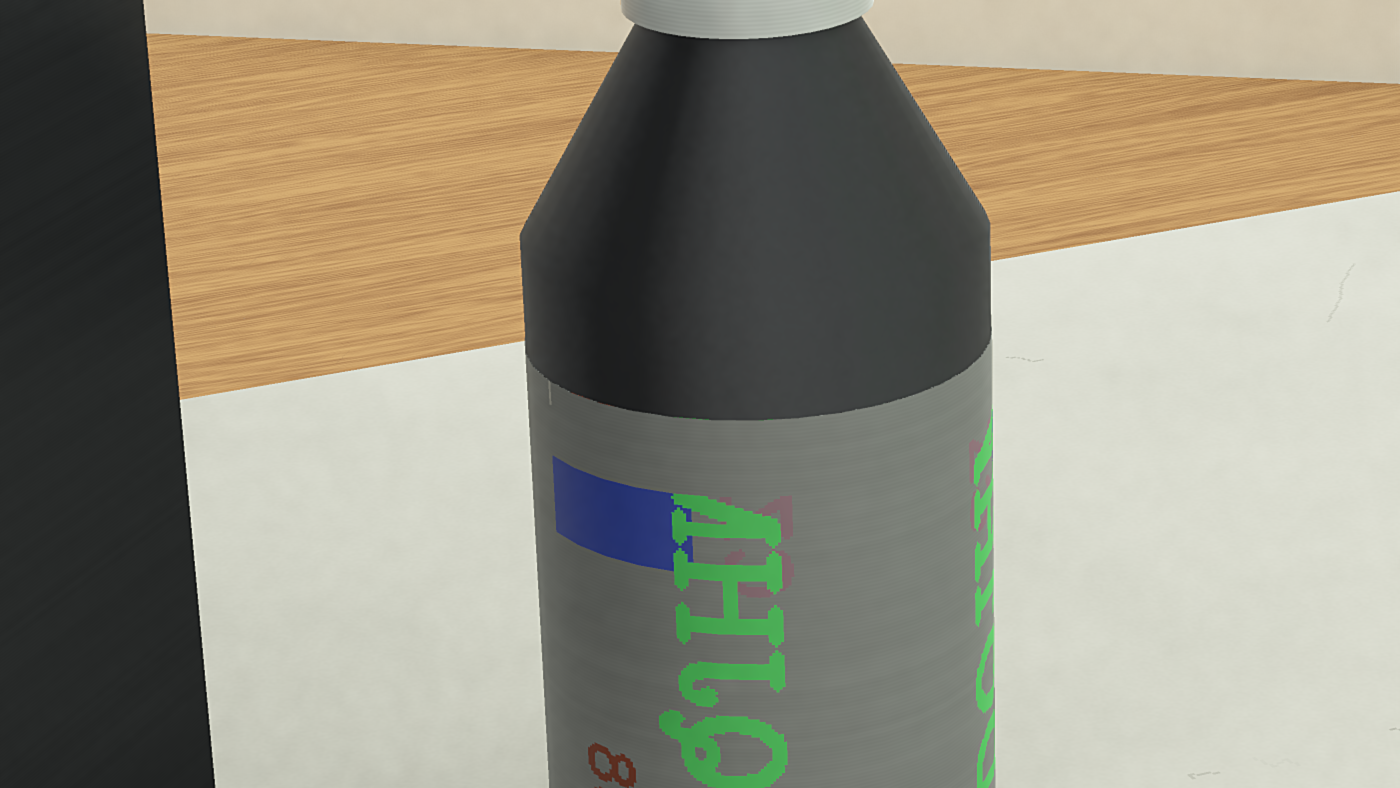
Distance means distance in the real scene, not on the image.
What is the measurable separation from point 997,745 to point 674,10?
0.472ft

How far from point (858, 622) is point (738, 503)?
2.2 centimetres

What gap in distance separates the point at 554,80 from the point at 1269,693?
2617 mm

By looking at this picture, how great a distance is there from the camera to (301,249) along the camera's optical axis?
2.772 meters

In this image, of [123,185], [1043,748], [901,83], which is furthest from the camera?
[1043,748]

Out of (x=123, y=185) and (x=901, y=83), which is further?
(x=901, y=83)

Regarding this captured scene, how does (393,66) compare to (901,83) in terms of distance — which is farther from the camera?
(393,66)

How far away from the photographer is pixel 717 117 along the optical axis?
439mm

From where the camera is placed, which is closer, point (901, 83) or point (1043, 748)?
point (901, 83)

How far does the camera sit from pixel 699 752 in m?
0.458

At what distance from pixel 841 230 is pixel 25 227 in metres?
0.094

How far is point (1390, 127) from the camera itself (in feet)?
9.674

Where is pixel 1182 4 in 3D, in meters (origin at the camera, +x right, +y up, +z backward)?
(0.389, 0.314, -3.074)

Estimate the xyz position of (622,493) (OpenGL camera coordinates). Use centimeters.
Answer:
(-0.9, -1.2, -44.9)

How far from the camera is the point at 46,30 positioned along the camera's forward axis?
1.328 feet

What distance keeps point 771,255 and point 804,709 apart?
0.185ft

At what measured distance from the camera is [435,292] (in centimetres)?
267.6

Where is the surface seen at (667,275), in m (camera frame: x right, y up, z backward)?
(-0.004, 0.014, -0.438)

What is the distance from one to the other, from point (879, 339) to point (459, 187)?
246.4 cm

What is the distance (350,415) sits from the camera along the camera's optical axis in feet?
2.179

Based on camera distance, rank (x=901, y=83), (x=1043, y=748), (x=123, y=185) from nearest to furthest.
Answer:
1. (x=123, y=185)
2. (x=901, y=83)
3. (x=1043, y=748)

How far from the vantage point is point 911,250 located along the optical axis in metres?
0.442

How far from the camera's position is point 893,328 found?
441 millimetres
